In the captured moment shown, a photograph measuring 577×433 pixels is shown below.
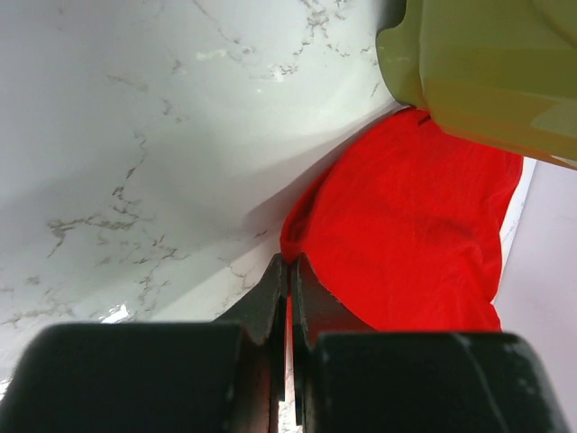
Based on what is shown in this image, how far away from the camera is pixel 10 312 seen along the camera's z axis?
3.90 inches

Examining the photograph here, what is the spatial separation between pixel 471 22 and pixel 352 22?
4.7 cm

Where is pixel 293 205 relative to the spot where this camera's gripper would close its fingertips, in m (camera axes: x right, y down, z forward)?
(0.002, -0.025, 0.016)

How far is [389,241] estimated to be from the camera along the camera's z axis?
0.215 m

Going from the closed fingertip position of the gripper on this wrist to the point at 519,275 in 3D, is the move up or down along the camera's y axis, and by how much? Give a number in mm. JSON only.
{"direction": "down", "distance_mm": 78}

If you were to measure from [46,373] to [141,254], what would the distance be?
3.72 inches

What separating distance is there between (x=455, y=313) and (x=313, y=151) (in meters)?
0.249

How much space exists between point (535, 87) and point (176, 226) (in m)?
0.131

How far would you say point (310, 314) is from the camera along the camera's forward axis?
8.3 centimetres

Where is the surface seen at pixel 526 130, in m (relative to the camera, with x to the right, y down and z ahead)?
(0.088, -0.033, 0.132)

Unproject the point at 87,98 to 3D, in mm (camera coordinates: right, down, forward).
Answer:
(-55, -32, 93)

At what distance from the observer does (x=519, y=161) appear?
1.043 ft

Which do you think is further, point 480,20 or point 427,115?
point 427,115

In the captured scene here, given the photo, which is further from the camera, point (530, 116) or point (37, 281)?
point (530, 116)

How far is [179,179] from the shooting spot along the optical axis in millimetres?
120

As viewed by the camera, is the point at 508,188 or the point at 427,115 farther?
the point at 508,188

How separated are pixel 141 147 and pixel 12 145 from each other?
31mm

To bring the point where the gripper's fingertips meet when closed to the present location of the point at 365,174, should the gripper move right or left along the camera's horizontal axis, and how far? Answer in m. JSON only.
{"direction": "right", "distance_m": 0.039}

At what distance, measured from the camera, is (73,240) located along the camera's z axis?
10.4 centimetres

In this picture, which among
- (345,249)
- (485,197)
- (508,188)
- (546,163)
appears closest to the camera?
(345,249)

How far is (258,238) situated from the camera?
0.157 metres

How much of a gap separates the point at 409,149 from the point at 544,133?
0.081m

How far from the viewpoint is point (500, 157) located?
29.0 centimetres

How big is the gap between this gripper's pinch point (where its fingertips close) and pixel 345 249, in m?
0.049

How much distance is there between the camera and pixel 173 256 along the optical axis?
0.426 feet

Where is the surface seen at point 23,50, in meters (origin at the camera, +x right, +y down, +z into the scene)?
(-0.062, -0.039, 0.081)

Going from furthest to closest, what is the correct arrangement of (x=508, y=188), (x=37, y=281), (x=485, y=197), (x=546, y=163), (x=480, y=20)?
(x=546, y=163)
(x=508, y=188)
(x=485, y=197)
(x=480, y=20)
(x=37, y=281)
